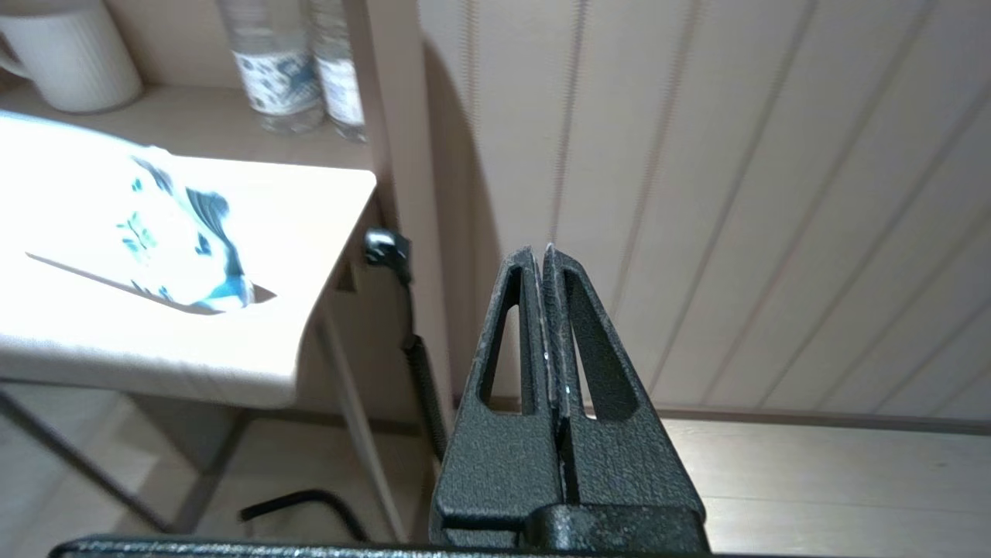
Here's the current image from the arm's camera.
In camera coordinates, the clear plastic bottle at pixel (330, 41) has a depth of 0.445 m.
